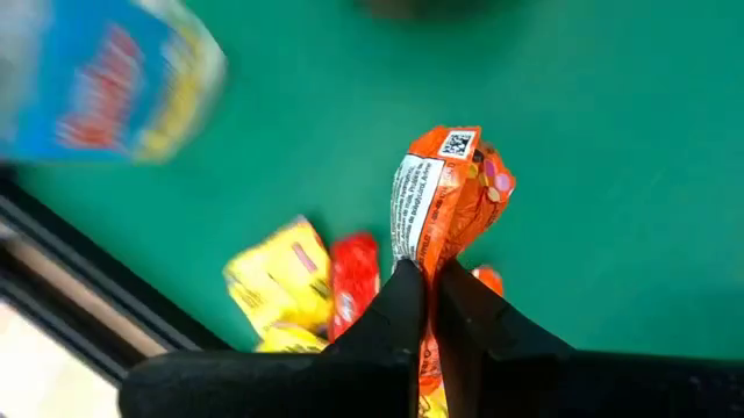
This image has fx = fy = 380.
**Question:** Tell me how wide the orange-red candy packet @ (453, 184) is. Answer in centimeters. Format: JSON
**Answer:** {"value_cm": 4.0}

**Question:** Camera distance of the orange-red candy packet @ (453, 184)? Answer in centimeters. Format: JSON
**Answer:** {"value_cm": 10.1}

